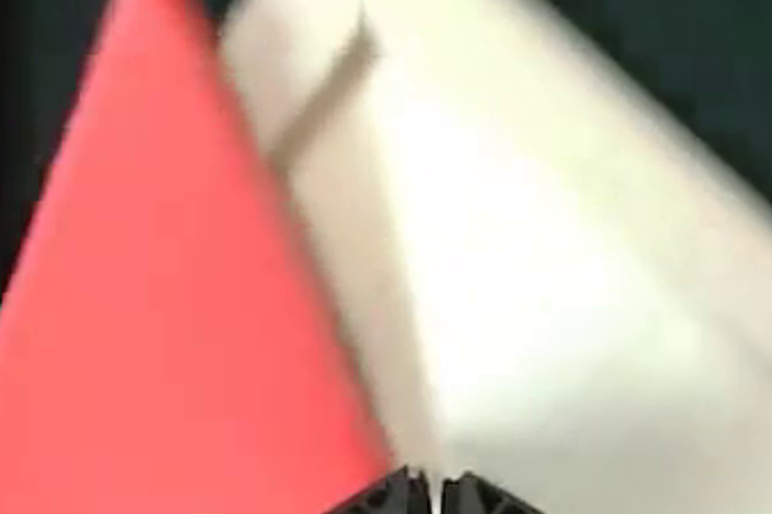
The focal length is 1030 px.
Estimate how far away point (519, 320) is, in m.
0.12
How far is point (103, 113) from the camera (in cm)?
10.6
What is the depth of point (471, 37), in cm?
10.4
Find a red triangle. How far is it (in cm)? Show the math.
Position in the image: (165, 416)
Opposite edges: (8, 293), (374, 427)
Span in the image = sqrt((374 - 8)^2 + (427 - 293)^2) = 390 px
Real span ≈ 4.4 cm
Depth = focal length * real span / span in the image = 1030 * 4.4 / 390 = 11.6 cm
